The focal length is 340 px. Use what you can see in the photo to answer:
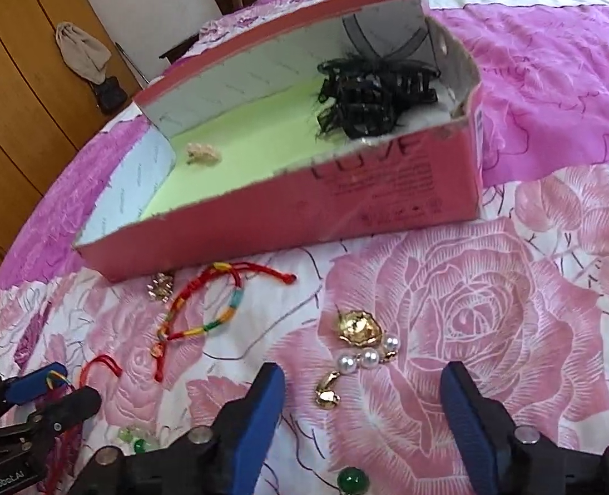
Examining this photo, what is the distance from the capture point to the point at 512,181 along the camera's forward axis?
142 millimetres

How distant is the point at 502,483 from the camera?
0.165 ft

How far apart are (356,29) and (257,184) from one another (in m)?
0.152

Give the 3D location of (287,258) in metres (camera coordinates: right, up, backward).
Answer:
(-0.008, -0.006, -0.168)

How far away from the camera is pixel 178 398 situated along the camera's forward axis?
0.148 meters

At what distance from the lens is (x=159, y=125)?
31.4 cm

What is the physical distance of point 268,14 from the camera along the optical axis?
1036 mm

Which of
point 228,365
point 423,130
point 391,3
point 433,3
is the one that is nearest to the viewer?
point 423,130

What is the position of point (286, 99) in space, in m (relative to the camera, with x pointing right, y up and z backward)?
(-0.019, 0.126, -0.274)

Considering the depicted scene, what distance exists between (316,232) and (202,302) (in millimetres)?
73

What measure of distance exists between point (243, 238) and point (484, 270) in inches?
4.45

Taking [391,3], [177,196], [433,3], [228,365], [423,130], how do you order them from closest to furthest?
[423,130], [228,365], [391,3], [177,196], [433,3]

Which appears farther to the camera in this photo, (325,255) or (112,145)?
(112,145)

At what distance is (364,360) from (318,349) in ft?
0.064

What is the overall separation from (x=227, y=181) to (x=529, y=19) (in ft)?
1.285

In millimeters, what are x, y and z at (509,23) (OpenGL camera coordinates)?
(212, 262, -271)

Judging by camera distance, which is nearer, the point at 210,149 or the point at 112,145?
the point at 210,149

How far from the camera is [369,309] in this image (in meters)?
0.133

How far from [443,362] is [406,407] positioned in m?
0.021

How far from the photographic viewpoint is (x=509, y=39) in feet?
0.776

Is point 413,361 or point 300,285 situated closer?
point 413,361

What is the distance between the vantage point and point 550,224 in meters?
0.118

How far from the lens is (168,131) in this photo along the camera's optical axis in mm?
319
